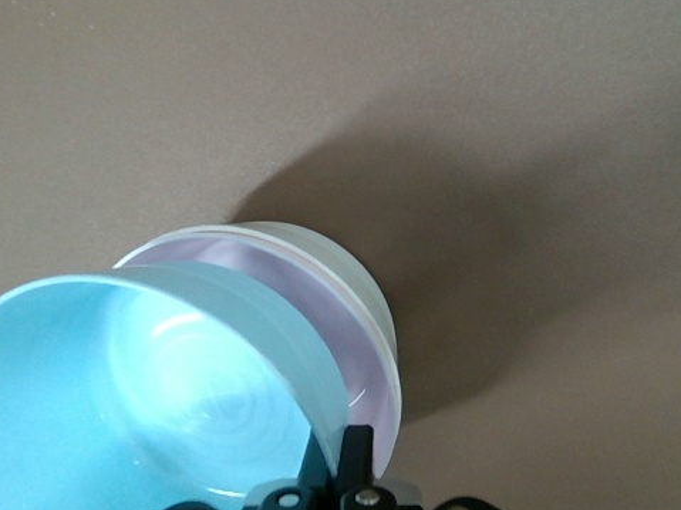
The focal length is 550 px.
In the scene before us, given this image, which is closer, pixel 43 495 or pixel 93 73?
pixel 43 495

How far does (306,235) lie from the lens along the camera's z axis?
211 millimetres

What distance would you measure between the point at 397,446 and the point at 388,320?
0.224ft

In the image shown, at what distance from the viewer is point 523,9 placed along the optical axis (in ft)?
0.58

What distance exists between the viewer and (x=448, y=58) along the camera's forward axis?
0.19m

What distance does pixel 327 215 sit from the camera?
0.704ft

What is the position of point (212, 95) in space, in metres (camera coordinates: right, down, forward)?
(-0.049, -0.061, 0.214)

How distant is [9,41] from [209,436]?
17.8 cm

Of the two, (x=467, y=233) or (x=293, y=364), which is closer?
(x=293, y=364)

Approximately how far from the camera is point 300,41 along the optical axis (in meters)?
0.20

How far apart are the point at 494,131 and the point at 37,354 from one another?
169 millimetres

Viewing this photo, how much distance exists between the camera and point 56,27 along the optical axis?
0.732ft

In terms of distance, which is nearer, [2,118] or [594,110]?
[594,110]

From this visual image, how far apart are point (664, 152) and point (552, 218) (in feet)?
0.14

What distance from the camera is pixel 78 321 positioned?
190 mm

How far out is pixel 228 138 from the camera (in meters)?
0.22

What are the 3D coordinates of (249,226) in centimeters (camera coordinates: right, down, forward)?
(-3.3, -1.1, 20.7)

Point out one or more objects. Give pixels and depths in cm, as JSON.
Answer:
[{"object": "pink bowl", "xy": [346, 318], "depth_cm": 19.3}, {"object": "white bowl", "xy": [363, 284], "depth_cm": 20.4}]
